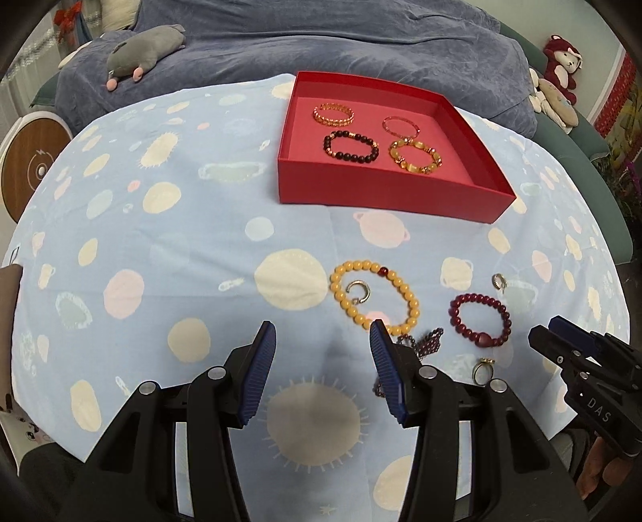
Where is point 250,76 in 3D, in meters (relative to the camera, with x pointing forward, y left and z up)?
(0.628, 0.234, 0.614)

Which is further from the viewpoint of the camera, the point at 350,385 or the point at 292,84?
the point at 292,84

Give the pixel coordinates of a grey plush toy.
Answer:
(145, 43)

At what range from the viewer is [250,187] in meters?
0.223

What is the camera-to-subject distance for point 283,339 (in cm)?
16.1

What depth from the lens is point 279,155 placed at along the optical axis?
0.576 feet

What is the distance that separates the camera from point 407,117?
1.082 feet

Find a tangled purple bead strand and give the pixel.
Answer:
(427,341)

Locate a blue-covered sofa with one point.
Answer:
[321, 36]

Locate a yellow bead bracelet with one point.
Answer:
(413, 307)

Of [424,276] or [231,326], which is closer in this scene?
[231,326]

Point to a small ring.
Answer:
(358,290)

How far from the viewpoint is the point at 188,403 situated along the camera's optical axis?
0.059m

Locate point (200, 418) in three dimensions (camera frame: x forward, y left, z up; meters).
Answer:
(0.054, 0.035, -0.045)

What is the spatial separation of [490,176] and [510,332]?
0.587ft

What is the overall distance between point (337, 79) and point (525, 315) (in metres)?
0.396

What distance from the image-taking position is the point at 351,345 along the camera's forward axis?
164 mm

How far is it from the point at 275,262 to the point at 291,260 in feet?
0.040

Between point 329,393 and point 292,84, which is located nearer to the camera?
point 329,393

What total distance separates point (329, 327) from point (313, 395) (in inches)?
1.93

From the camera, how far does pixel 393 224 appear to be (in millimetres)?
217

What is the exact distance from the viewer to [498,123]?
2.483 ft

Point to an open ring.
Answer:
[498,281]
